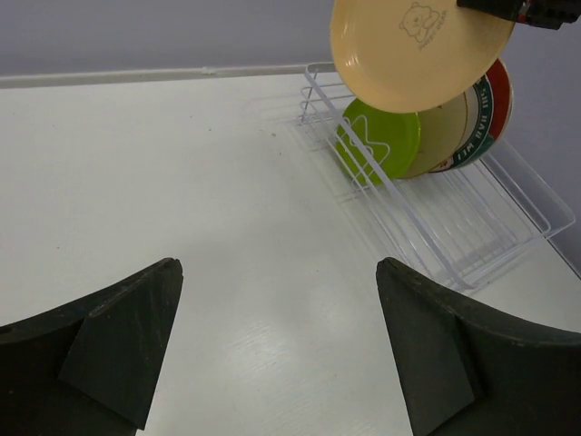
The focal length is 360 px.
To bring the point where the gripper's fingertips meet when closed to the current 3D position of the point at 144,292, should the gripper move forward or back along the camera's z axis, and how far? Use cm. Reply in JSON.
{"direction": "back", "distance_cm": 3.6}

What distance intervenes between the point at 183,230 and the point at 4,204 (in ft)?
0.661

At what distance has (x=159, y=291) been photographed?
0.125m

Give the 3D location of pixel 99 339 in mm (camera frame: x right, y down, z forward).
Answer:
(-48, 29, 87)

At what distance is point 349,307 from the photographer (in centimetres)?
47.8

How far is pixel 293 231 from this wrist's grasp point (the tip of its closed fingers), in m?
0.365

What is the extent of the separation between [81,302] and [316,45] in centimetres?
76.1

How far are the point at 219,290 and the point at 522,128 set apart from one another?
0.710 m

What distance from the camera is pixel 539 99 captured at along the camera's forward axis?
2.312 ft

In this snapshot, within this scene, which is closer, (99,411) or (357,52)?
(99,411)

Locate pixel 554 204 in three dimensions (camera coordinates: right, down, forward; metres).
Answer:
(0.538, -0.038, 0.724)

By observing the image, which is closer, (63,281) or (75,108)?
(63,281)

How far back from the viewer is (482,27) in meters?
0.348

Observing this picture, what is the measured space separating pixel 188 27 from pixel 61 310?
23.89 inches

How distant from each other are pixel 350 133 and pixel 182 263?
285 millimetres

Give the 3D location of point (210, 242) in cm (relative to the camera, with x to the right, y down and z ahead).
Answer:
(-10.8, 2.6, 46.3)

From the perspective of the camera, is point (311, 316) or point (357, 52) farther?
point (311, 316)

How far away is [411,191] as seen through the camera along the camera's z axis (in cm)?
64.5

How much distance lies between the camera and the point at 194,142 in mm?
544

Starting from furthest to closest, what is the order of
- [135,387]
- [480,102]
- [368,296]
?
[480,102], [368,296], [135,387]

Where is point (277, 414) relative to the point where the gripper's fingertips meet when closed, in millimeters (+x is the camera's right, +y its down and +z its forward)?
(-11, 188, 228)

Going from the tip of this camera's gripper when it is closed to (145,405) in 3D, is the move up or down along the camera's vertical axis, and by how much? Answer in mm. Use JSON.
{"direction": "down", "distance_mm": 43}

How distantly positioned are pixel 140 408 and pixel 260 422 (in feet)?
0.979

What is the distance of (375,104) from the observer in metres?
0.405

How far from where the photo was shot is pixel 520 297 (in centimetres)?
59.3

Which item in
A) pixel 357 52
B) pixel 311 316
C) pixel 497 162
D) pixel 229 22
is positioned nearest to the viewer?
pixel 357 52

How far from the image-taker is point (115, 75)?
1.857ft
